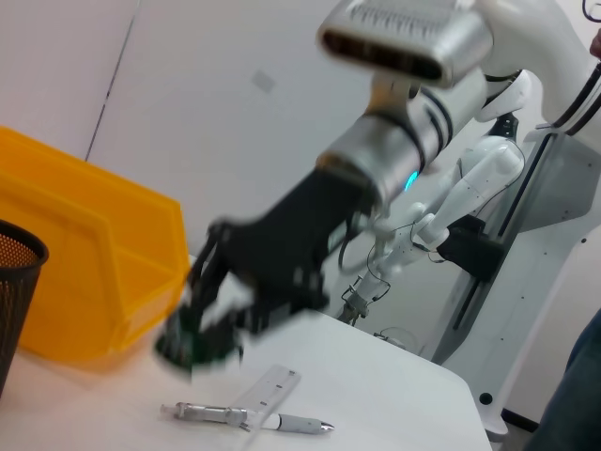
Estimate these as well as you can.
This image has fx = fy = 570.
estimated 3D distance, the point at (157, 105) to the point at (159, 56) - 0.067 m
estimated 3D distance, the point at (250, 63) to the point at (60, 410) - 0.552 m
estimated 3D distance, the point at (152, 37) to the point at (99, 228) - 0.499 m
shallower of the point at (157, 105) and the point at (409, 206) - the point at (157, 105)
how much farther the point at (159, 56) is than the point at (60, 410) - 0.433 m
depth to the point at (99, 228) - 0.383 m
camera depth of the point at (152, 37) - 0.800 m
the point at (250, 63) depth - 0.791 m
